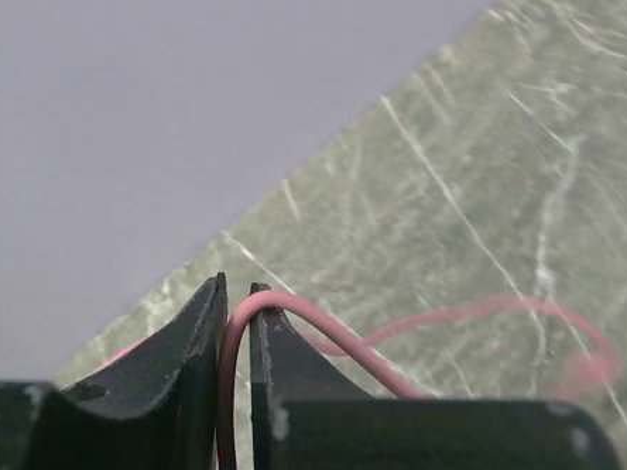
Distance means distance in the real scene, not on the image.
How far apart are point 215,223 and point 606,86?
42.8 cm

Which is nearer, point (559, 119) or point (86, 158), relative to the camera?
point (86, 158)

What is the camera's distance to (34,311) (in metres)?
0.55

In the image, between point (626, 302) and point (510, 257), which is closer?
point (626, 302)

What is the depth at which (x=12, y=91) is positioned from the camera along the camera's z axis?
0.40 meters

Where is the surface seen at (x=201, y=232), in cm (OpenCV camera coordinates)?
(-12.9, -0.3, 62.5)

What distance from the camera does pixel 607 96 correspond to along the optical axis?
0.56 metres

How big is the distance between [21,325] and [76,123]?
24.2cm

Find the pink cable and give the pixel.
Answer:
[336,335]

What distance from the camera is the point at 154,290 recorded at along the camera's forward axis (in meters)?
0.63

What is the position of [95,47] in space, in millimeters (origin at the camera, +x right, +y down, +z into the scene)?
(-170, -147, 414)

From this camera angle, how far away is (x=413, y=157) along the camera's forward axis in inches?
23.75

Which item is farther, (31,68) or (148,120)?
(148,120)

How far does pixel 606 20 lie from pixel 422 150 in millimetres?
235

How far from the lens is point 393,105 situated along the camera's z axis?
64.3 cm

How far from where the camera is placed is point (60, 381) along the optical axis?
2.009 ft

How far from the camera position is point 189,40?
1.513 ft

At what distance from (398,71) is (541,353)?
348mm
